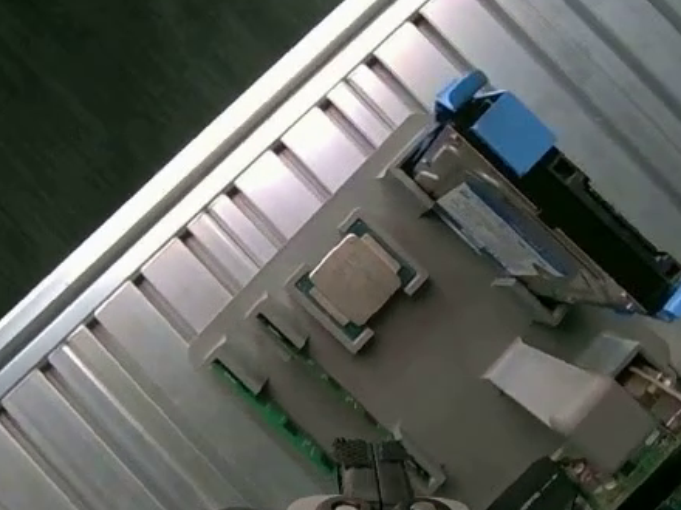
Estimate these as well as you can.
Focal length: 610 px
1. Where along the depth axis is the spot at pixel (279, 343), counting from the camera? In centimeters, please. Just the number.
34.5
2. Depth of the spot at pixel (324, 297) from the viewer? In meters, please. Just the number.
0.358
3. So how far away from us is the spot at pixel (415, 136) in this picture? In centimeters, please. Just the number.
34.8
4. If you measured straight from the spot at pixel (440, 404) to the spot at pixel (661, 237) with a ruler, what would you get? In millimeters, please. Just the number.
172
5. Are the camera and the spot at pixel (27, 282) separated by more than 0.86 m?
Yes
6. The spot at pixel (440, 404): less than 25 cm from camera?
No
